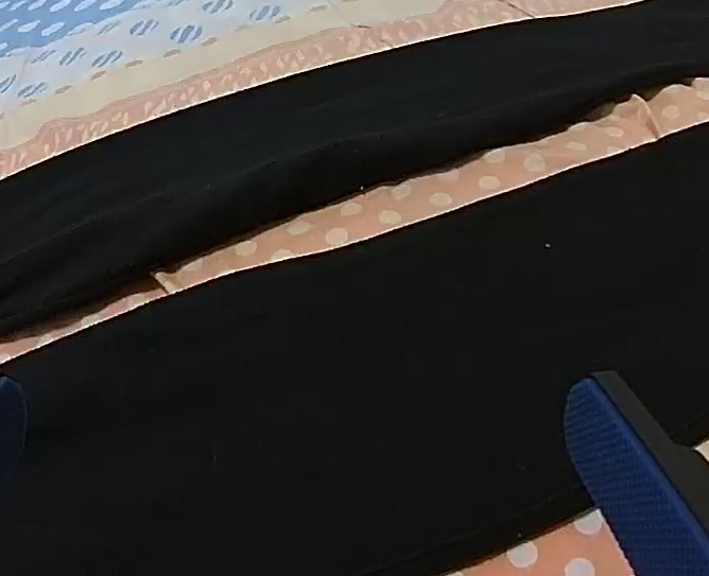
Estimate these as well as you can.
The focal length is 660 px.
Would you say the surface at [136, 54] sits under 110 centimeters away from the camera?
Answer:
yes
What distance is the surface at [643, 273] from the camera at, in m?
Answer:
0.238 meters
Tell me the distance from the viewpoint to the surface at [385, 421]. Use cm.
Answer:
21.7 centimeters
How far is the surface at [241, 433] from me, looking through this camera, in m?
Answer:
0.220 meters
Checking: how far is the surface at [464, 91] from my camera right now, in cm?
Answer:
33.8 centimeters
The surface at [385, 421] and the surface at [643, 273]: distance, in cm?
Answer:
11.4 centimeters
